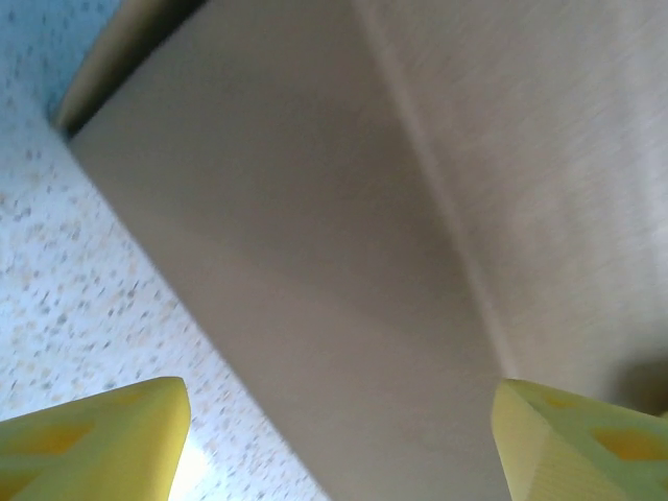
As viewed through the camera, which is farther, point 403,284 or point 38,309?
point 38,309

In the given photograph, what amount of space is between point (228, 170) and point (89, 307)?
10.2 centimetres

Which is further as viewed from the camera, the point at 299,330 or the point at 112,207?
the point at 112,207

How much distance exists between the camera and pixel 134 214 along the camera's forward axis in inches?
6.90

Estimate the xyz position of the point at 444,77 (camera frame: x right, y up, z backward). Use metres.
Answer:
(0.021, 0.033, -0.077)

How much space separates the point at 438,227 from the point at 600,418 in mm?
47

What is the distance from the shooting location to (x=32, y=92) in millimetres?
166

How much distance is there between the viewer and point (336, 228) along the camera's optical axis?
11.0cm

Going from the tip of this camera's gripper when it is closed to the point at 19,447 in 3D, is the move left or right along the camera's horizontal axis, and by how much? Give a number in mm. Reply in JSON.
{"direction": "left", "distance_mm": 51}

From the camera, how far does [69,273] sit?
16.9cm

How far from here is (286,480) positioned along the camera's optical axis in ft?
0.79

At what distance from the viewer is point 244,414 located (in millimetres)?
224

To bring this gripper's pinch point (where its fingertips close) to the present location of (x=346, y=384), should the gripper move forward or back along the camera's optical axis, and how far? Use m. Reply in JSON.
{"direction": "forward", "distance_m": 0.065}

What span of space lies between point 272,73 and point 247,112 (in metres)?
0.01

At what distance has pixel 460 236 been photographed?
0.09 metres

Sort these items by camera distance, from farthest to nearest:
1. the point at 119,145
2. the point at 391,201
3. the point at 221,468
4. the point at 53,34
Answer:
the point at 221,468, the point at 53,34, the point at 119,145, the point at 391,201

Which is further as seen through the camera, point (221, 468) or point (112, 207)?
point (221, 468)

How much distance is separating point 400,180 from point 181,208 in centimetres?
9.3

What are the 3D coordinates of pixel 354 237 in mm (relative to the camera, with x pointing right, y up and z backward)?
(5, 3, -109)

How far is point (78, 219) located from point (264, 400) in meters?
0.13

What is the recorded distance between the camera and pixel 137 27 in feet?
0.36

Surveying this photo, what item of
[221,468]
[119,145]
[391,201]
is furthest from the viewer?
[221,468]

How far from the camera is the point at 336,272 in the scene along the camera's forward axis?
122mm

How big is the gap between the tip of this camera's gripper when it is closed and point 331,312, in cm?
4.4

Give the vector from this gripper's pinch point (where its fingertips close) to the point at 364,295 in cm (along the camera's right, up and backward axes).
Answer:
(0.8, 2.1, -2.8)

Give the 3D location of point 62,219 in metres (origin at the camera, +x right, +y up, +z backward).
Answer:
(-0.114, 0.013, -0.169)
